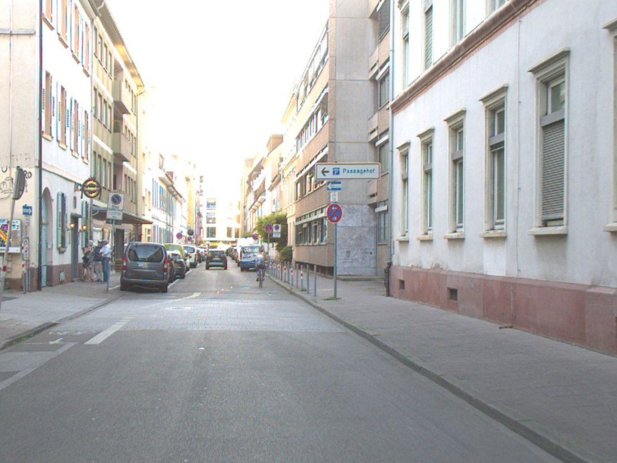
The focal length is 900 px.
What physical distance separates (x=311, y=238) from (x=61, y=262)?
25069mm

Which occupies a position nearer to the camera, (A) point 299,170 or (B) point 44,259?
(B) point 44,259

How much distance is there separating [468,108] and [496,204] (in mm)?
2607

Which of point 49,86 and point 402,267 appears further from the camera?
point 49,86

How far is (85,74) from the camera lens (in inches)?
1534

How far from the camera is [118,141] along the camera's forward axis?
49.4 meters

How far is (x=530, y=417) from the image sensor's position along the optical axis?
8303 millimetres

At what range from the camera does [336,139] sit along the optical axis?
46518 mm

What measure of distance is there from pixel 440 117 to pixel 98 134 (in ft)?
81.5

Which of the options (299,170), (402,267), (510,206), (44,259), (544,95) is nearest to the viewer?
(544,95)

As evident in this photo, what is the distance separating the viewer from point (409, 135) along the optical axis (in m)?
26.4

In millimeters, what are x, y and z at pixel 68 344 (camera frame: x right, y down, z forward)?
(-3954, 1774, 14578)

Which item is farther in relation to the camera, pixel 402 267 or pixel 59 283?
pixel 59 283

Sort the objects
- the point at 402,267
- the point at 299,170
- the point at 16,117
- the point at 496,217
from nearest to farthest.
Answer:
1. the point at 496,217
2. the point at 402,267
3. the point at 16,117
4. the point at 299,170

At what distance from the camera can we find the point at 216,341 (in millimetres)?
15129

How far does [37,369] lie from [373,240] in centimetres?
3556

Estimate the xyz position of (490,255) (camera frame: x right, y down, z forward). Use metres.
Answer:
(3.68, 0.47, 18.42)

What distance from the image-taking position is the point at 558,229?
14.4 metres

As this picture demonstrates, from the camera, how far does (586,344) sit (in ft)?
43.6

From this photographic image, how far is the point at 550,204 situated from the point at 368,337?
3.90 m

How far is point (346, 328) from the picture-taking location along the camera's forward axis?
1828cm

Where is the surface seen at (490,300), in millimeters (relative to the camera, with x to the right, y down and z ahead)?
(3634, 1311, 18123)

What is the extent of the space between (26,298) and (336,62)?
81.7 ft
